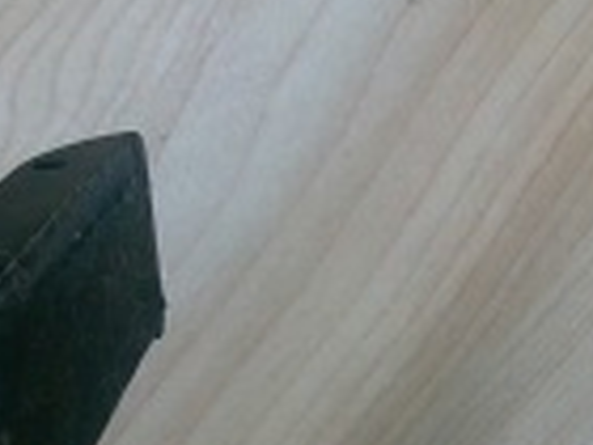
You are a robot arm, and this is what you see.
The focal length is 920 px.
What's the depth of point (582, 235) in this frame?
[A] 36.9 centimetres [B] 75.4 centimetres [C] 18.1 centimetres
[C] 18.1 centimetres
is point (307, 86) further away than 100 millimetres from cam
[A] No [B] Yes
[B] Yes
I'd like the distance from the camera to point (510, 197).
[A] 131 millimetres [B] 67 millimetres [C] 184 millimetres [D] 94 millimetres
[C] 184 millimetres
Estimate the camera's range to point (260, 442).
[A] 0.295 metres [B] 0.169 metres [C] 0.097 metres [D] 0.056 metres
[B] 0.169 metres
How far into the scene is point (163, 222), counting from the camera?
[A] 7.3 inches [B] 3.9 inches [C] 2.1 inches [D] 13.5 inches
[A] 7.3 inches
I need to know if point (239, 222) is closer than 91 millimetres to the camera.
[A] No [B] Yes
[A] No
